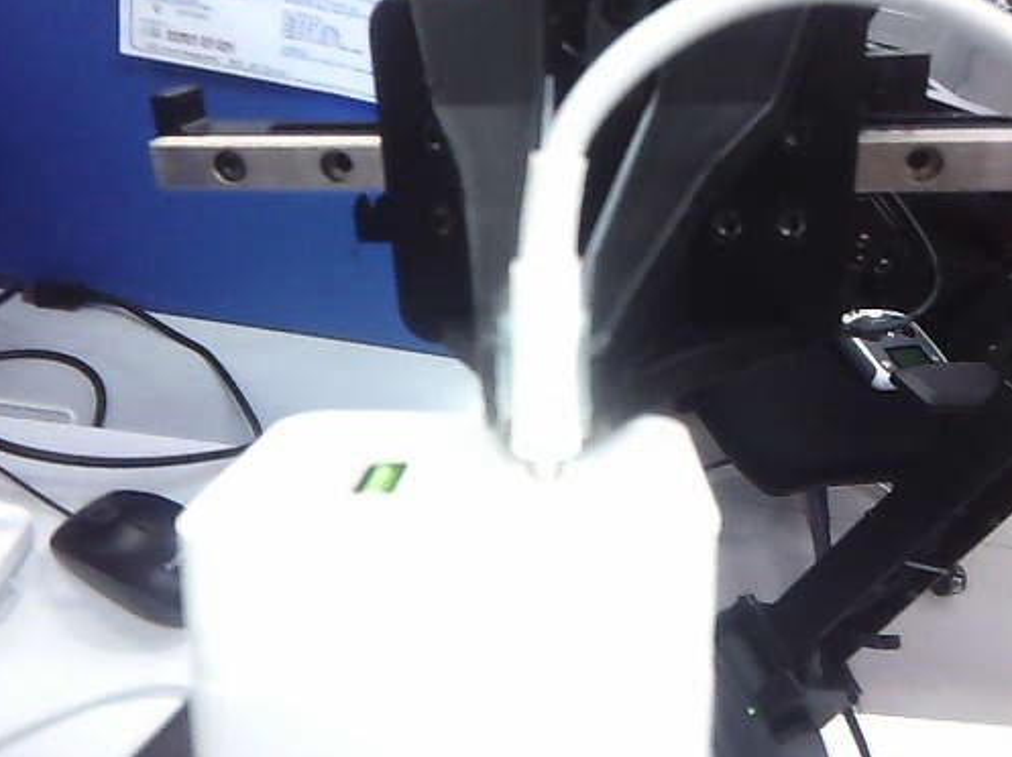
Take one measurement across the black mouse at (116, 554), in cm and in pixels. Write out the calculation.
Real span ≈ 6.4 cm
Edges: (115, 493), (117, 601)
Apparent span = √((117 − 115)² + (601 − 493)²) = 108 px
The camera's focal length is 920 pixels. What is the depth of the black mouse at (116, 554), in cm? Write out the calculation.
Distance = focal length × real span / apparent span = 920 × 6.4 / 108 = 54.5 cm
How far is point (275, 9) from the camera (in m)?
0.646
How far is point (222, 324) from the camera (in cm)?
80.2
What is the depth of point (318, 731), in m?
0.073
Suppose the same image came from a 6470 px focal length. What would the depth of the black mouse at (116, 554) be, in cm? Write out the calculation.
Distance = focal length × real span / apparent span = 6470 × 6.4 / 108 = 383.4 cm
